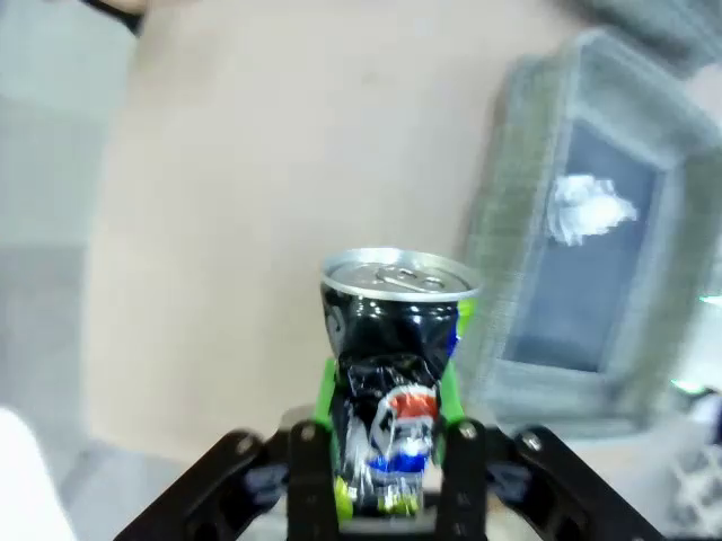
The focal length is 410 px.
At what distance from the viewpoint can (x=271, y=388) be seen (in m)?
0.30

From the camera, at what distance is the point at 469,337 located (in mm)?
257

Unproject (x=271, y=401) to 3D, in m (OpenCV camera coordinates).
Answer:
(-0.073, 0.096, 0.301)

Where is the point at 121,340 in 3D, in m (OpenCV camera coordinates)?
(-0.186, 0.048, 0.269)

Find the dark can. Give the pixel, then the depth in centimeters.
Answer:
(395, 337), 12.9 centimeters

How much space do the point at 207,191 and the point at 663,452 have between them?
0.67 meters

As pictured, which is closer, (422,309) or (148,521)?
(148,521)

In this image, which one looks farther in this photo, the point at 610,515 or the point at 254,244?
the point at 254,244

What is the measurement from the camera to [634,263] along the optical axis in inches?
13.01

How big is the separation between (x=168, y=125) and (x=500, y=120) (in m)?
0.24

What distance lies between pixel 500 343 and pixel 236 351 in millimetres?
184

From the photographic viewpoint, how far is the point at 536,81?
0.783 feet

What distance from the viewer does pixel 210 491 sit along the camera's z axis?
0.09 metres

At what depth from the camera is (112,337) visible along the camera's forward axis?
0.27m

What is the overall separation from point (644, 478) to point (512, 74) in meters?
0.57

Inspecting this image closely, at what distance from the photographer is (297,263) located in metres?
0.28

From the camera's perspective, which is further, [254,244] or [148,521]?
[254,244]

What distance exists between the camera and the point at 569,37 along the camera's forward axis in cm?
27.4
